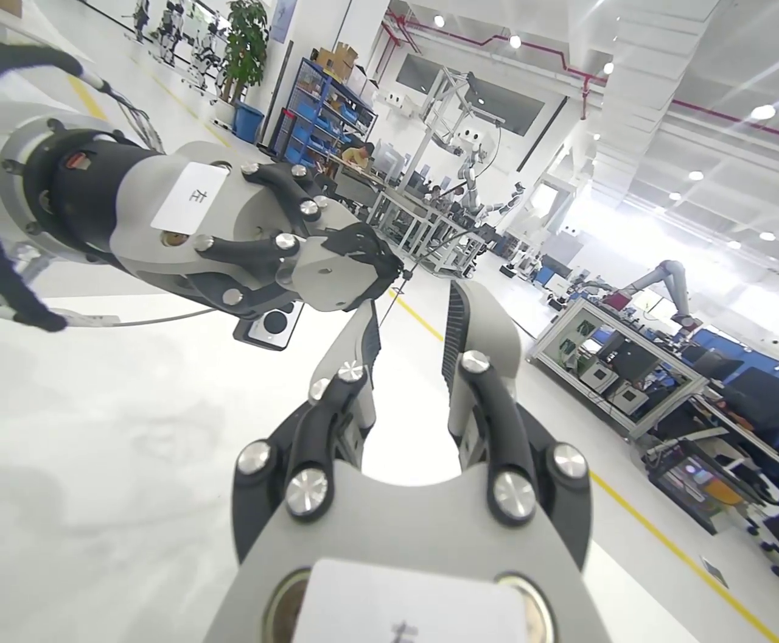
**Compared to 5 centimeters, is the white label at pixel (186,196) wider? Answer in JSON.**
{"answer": false}

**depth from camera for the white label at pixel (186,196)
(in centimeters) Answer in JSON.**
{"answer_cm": 12.5}

